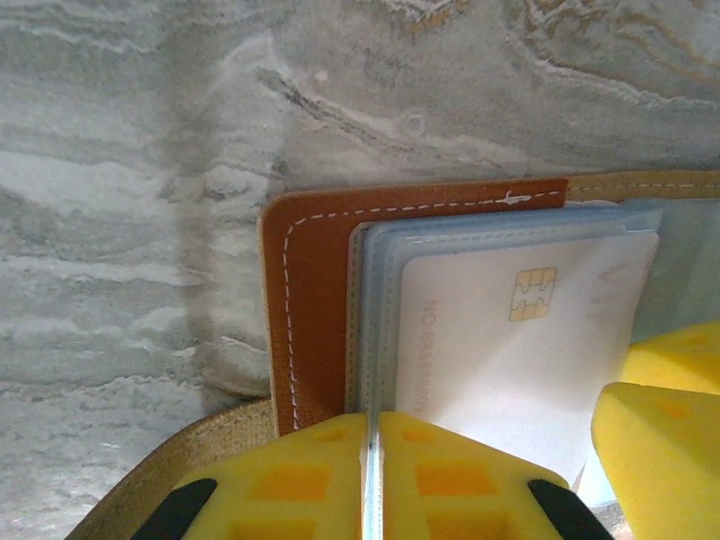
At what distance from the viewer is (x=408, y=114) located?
0.235ft

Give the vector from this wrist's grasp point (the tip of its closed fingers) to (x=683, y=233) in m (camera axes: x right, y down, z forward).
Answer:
(0.072, -0.044, 0.007)

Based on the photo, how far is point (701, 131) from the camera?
9.4cm

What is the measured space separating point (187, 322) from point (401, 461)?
1.66 inches

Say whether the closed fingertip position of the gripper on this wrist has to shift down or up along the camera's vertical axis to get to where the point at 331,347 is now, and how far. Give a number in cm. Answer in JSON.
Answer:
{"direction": "up", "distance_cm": 2.1}

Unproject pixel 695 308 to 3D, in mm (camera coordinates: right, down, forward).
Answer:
(84, 10, 112)

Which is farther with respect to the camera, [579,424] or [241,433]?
[579,424]

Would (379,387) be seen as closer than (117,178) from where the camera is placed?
No

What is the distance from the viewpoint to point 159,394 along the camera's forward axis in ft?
0.263

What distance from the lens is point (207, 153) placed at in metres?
0.065

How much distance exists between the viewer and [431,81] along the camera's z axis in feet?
0.232

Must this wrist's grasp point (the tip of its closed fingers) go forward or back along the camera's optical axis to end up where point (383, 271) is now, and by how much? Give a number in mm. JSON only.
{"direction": "back", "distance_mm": 17}

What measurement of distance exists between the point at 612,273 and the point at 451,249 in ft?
0.126

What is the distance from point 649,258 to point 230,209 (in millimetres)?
85

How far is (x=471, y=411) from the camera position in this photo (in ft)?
0.313

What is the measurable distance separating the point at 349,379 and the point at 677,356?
0.229 feet

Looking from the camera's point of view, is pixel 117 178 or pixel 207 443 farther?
pixel 207 443

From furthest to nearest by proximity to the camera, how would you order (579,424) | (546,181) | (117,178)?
1. (579,424)
2. (546,181)
3. (117,178)

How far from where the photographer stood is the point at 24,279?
0.064 meters

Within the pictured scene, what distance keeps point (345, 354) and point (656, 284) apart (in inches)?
2.96

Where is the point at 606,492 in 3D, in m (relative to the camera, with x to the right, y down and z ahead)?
(0.071, 0.065, 0.128)

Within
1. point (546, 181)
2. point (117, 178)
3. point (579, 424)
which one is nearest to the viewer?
point (117, 178)

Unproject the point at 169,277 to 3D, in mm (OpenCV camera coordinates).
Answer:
(-32, 1, 71)

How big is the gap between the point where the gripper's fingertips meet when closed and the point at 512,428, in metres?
0.034

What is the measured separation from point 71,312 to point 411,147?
6.1 cm

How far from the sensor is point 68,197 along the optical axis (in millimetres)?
61

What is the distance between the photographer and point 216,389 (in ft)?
0.274
